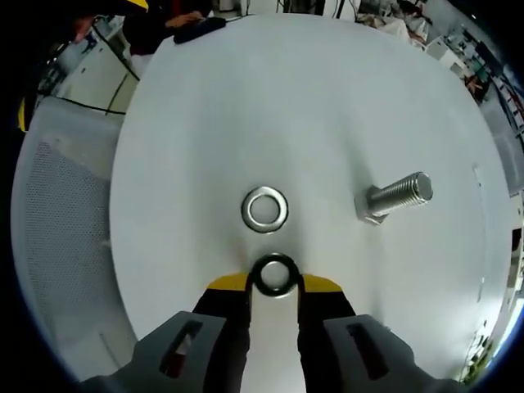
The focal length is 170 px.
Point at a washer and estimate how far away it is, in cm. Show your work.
Pixel: (260, 191)
Edges: (241, 209), (287, 209)
Size in pixels = 287 - 241 = 46 px
Actual size: about 3.5 cm
Depth = focal length * actual size / size in pixels = 170 * 3.5 / 46 = 12.9 cm
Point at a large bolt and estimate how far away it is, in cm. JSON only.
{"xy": [412, 190], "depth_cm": 7.2}
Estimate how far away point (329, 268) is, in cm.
12.3
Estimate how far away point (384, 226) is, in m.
0.128
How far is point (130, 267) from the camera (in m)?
0.123
